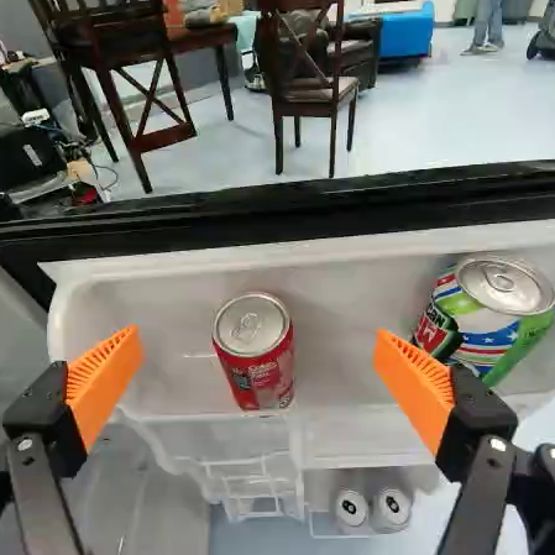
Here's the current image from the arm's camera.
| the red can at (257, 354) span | 9.4 cm |
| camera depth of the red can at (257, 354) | 18.5 cm |
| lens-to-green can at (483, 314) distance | 17.4 cm |
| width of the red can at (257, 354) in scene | 5.3 cm |
